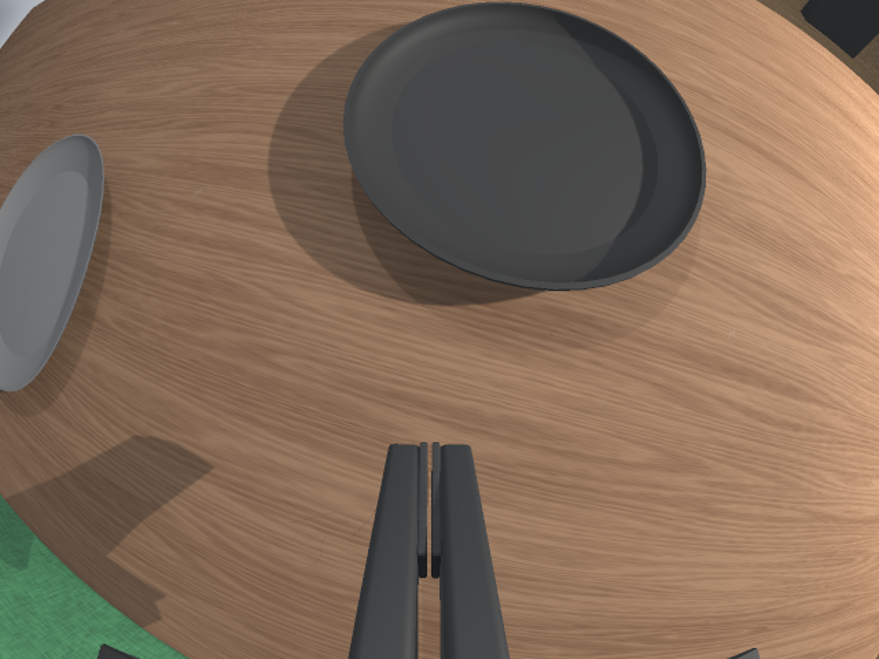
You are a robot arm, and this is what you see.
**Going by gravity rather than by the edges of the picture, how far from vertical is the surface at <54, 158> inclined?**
63 deg

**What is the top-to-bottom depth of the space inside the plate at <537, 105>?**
15 mm

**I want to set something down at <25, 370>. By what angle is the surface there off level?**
26 deg

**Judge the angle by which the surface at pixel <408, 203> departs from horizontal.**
25 deg

